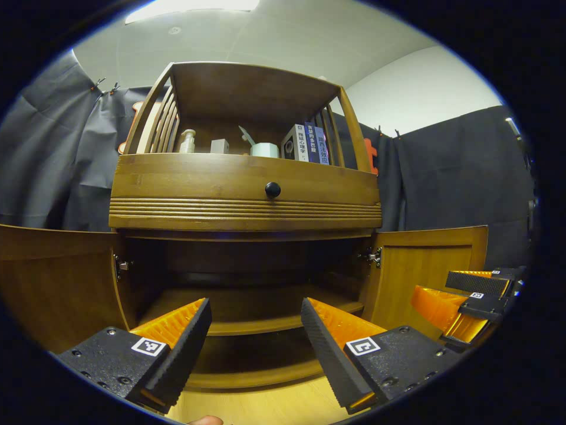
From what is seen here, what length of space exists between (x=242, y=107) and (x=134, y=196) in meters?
0.55

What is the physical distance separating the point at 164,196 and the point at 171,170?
0.138 ft

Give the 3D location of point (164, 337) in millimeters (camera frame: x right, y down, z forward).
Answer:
(-61, 78, 65)

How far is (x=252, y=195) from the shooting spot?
0.838 ft

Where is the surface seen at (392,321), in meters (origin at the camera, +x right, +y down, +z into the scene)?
(0.187, 0.195, 0.218)

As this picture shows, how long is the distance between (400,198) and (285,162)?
2.922ft

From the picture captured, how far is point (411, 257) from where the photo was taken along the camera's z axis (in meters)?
0.22

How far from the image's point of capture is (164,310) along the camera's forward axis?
27.4cm

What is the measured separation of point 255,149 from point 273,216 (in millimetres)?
284

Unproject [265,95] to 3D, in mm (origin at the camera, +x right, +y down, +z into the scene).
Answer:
(-44, -441, 517)

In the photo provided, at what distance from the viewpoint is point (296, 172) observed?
11.12 inches

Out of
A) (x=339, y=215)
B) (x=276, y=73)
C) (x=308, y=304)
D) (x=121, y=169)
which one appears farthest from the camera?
(x=276, y=73)

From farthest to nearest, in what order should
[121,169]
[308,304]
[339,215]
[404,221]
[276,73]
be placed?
[404,221]
[276,73]
[339,215]
[121,169]
[308,304]

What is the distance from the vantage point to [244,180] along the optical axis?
0.836 feet

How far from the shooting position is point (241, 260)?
56.3 centimetres

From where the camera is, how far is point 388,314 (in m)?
0.24

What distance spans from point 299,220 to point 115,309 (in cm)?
31.2

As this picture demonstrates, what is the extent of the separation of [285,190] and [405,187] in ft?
3.16

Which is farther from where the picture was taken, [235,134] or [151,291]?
[235,134]

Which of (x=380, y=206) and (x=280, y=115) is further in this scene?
(x=280, y=115)

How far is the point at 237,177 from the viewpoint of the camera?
9.92 inches

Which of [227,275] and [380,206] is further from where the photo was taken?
[227,275]

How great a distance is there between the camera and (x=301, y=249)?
645mm
